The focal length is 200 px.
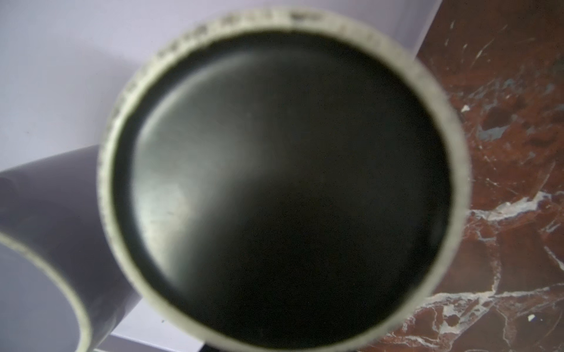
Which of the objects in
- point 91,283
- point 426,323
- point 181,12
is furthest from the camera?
point 426,323

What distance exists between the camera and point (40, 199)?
0.07 m

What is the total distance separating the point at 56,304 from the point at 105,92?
11.6cm

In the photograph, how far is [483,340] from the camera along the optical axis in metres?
0.19

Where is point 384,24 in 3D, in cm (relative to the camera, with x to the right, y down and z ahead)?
(6.1, -8.0, 11.0)

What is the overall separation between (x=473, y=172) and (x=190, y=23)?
205 mm

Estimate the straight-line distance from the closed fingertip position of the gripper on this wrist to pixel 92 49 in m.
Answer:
0.17

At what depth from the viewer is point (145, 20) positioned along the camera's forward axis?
4.53 inches

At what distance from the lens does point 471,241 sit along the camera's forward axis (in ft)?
0.51

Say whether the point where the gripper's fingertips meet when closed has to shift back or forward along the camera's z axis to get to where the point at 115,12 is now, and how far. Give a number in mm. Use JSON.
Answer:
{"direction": "forward", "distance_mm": 20}

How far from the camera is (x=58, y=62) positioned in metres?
0.12

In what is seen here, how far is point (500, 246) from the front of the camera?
15.5cm

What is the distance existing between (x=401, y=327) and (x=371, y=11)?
242 millimetres

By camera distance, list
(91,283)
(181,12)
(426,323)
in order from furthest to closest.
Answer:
(426,323) > (181,12) > (91,283)

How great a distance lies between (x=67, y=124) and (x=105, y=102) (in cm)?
3.5

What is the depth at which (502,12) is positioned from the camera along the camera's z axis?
109 millimetres

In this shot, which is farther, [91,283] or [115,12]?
[115,12]

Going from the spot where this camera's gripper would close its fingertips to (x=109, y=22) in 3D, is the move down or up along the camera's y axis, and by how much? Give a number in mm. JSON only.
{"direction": "up", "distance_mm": 136}

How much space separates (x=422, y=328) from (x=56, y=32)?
0.35 meters

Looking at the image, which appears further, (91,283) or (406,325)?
(406,325)

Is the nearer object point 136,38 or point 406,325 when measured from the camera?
point 136,38

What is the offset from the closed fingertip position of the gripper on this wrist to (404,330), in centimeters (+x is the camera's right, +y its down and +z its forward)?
(12.6, 8.6, 9.5)

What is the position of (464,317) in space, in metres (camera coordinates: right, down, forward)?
(0.173, 0.120, 0.180)

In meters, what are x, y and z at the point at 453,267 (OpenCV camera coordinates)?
(0.148, 0.070, 0.163)

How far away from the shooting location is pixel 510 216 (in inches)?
5.77

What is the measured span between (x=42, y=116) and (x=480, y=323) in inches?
15.28

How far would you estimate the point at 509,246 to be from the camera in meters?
0.15
